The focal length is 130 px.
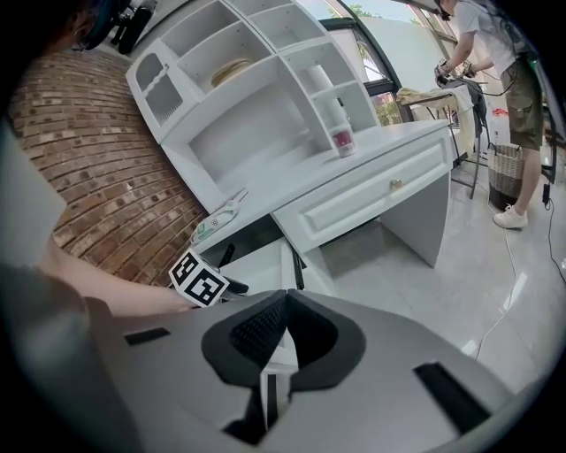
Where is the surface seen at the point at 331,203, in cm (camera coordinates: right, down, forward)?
(10.3, -4.9, 29.6)

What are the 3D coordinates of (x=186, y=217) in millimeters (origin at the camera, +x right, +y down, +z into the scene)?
(-554, -46, 643)

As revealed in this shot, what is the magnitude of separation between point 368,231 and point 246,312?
3.926 ft

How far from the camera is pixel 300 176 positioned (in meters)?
0.379

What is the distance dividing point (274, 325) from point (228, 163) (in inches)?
37.43

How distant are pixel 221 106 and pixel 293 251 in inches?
32.47

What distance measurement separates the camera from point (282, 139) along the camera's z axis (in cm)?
77.9

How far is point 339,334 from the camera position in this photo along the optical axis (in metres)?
0.048

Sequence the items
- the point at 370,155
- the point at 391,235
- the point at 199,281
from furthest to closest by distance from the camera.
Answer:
the point at 391,235 > the point at 370,155 > the point at 199,281

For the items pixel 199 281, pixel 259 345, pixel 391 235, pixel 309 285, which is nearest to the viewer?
pixel 259 345

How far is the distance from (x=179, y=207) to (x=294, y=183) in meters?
0.670

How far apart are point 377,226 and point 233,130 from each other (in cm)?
130.3

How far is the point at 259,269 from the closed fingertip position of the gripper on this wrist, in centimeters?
35.8

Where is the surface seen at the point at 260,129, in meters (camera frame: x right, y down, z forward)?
(-0.163, -0.611, 0.740)

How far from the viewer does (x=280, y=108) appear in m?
0.690

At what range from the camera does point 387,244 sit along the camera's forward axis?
0.836 metres

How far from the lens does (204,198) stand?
26.13 inches

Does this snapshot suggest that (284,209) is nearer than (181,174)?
Yes

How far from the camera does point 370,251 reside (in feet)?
2.860

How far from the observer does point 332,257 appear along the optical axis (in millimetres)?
1011

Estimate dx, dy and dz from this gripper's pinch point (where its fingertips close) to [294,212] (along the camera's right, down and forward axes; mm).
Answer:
(27, -82, 195)

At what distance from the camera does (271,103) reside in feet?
2.193

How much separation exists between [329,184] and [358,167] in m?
0.076

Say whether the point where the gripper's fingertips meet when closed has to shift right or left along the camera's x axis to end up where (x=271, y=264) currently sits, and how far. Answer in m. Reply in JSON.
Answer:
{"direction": "left", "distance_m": 0.040}

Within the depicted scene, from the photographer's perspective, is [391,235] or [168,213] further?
[391,235]

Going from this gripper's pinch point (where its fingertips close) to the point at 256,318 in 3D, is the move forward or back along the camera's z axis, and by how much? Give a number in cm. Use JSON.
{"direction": "back", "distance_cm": 3.9}

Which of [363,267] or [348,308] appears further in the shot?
[363,267]
